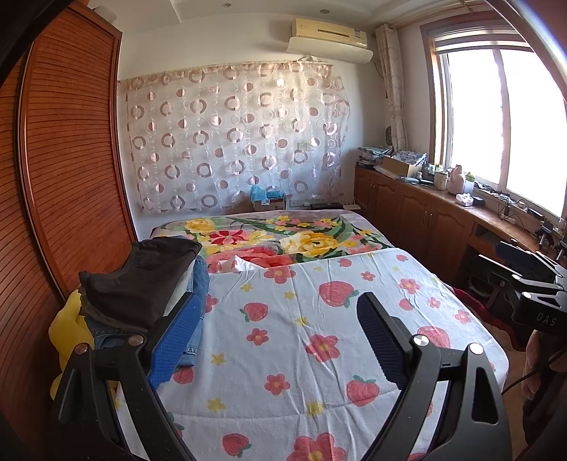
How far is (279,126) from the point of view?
5.864 ft

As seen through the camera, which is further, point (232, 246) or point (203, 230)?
point (203, 230)

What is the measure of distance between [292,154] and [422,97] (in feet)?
4.522

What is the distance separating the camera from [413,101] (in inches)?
56.36

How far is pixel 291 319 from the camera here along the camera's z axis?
1.152 feet

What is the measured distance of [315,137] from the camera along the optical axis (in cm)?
186.5

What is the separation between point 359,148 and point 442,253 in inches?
50.79

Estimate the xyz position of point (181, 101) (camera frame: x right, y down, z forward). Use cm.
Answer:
(-83.9, -121.3, 151.3)

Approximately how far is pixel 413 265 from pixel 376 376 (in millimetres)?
324

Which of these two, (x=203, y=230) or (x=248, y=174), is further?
(x=248, y=174)

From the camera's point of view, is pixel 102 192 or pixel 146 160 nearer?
pixel 102 192

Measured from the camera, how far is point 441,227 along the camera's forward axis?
1161 millimetres

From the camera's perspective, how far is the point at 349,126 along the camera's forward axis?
1871 millimetres

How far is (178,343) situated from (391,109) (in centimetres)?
227.8

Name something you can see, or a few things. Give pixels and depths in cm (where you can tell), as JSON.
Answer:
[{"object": "yellow soft toy", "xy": [67, 330]}, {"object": "flowered blanket", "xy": [284, 241], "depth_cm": 112.3}, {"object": "wooden wardrobe", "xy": [64, 177]}, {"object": "strawberry-print sheet", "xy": [301, 337], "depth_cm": 32.0}]

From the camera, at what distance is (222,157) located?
5.965ft

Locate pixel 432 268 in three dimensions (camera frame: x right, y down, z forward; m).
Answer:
(1.102, 0.201, 1.274)

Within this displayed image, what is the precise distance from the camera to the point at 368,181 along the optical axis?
74.76 inches
